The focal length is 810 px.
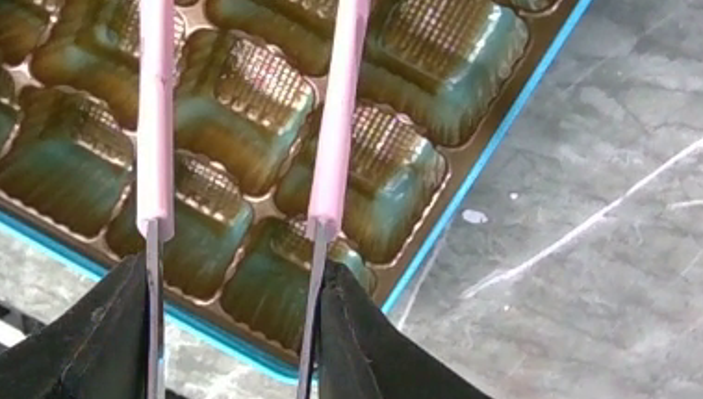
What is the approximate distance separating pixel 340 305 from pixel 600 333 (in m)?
0.210

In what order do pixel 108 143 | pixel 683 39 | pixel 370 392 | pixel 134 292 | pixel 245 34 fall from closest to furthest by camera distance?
pixel 370 392
pixel 134 292
pixel 245 34
pixel 683 39
pixel 108 143

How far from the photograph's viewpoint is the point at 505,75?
233 millimetres

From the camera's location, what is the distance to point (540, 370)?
313 mm

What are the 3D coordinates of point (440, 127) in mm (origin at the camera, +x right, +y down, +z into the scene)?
(26, -22, 249)

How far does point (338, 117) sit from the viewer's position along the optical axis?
0.149 m

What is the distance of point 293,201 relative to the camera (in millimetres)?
256

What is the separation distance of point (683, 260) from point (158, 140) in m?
0.209

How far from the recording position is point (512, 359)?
1.025 ft

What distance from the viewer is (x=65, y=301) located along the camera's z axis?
0.333 metres

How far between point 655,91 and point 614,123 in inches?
0.62

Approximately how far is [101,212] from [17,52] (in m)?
0.060

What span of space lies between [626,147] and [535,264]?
5.2 cm

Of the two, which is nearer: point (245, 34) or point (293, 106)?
point (245, 34)

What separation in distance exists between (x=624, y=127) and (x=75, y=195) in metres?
0.186

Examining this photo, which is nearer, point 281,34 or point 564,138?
point 281,34

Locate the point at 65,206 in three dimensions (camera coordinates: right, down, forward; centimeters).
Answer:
(-9.8, 0.3, 26.6)

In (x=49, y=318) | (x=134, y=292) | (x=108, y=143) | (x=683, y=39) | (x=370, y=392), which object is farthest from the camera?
(x=49, y=318)

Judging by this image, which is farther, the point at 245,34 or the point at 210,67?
the point at 210,67

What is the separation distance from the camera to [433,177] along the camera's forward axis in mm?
252

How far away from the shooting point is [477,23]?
26.2 centimetres

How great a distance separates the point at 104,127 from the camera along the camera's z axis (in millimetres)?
290

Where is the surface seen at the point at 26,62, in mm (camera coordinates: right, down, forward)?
(-100, -42, 237)
